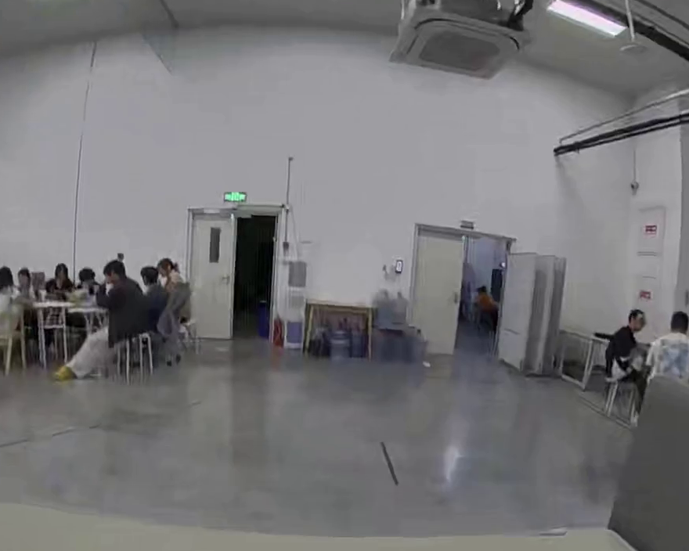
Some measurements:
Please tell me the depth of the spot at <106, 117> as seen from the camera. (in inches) I'd estimate 258.7in.
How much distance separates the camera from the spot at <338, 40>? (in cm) Depth: 699.0cm.
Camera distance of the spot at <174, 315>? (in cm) 503.1cm.
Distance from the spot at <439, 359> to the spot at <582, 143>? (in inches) Estimated: 170.2in.
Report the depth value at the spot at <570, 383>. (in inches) 237.3in, roughly.
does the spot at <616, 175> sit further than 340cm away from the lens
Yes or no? Yes.
